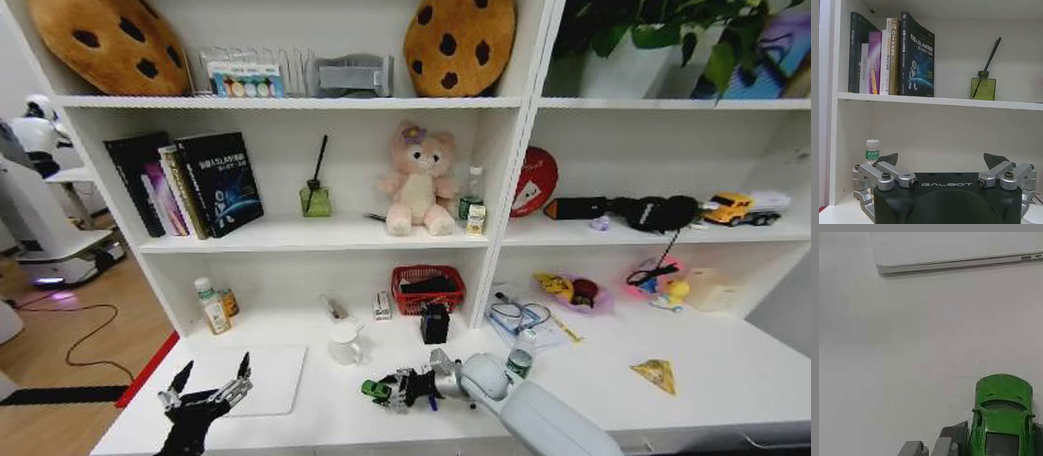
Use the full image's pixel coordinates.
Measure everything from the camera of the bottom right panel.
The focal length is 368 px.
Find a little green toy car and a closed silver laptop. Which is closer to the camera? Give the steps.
Little green toy car: pixel (1004, 414), depth ≈ 20.5 cm
Closed silver laptop: pixel (960, 232), depth ≈ 43.5 cm
Depths: 20.5 < 43.5
Closer: little green toy car
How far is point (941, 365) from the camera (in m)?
0.270
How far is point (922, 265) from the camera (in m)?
0.372
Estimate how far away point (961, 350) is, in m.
0.283
